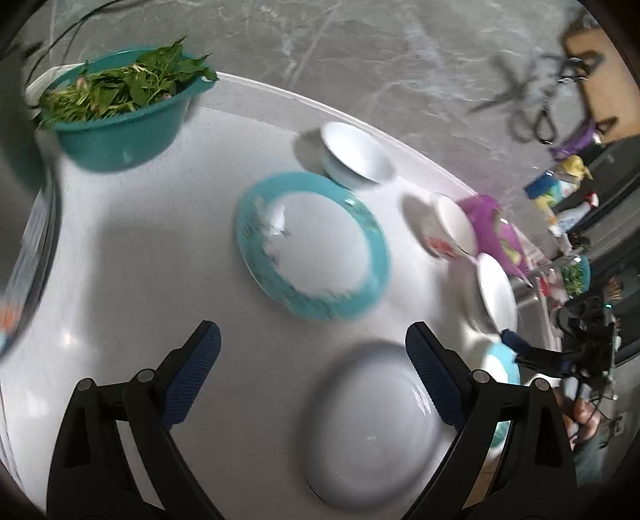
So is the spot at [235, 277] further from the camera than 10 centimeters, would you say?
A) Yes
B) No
A
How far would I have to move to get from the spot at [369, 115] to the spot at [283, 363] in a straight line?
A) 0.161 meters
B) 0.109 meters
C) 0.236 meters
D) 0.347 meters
D
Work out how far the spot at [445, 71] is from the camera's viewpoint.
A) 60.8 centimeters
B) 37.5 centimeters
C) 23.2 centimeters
C
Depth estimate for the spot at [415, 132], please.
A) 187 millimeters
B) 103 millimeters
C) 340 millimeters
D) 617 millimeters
C
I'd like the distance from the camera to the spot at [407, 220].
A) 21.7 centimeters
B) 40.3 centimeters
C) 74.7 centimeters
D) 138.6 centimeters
B
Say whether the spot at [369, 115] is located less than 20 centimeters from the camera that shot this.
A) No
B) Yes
A
